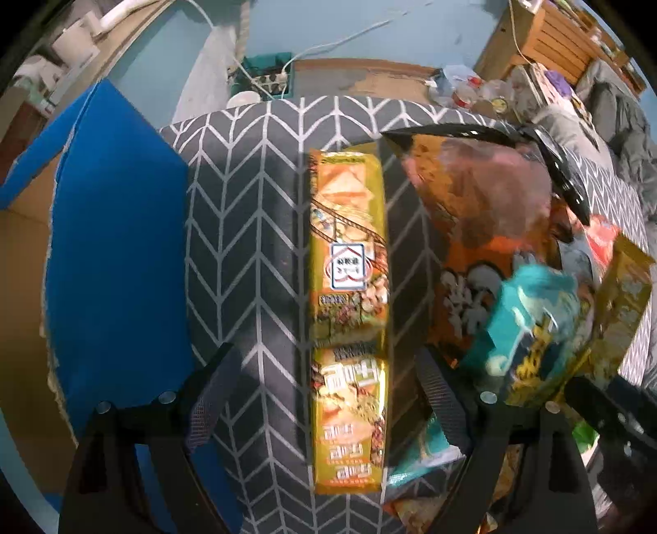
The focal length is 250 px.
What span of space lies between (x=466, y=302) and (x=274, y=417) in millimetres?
132

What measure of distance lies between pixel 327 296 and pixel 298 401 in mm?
74

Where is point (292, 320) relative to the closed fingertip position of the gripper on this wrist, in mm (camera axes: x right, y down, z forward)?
(-20, -8, 19)

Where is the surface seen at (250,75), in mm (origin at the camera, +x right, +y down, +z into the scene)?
(-343, -907, 831)

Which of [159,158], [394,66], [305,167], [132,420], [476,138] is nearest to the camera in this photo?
[132,420]

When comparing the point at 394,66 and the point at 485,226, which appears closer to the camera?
the point at 485,226

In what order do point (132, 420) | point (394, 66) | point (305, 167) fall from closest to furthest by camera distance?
point (132, 420)
point (305, 167)
point (394, 66)

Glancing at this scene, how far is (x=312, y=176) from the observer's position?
0.426 ft

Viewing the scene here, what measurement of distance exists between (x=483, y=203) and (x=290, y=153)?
0.129 m

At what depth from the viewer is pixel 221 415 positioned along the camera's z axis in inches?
5.64

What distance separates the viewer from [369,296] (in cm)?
12.2

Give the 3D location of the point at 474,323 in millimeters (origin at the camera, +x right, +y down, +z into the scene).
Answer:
(65, 21, 96)

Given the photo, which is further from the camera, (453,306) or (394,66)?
(394,66)

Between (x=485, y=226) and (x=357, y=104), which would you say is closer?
(x=485, y=226)

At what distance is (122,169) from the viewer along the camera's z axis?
8.3cm

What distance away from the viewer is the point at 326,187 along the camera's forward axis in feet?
0.421

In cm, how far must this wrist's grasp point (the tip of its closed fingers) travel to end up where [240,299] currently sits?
6.1

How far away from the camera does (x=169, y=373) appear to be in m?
0.111

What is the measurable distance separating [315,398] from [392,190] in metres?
0.135

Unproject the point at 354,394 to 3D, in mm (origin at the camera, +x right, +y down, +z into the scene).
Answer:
(14, 60, 118)

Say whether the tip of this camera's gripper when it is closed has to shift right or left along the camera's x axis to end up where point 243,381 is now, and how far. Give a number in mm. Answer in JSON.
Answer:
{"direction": "left", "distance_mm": 53}

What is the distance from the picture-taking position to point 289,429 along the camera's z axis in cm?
14.2

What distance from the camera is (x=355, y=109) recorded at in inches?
6.43

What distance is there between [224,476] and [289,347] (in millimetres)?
122

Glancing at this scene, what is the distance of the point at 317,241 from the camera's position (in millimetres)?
126

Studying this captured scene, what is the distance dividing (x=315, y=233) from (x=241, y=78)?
1134mm

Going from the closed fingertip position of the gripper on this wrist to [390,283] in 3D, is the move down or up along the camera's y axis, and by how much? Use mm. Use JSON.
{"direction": "up", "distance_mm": 30}
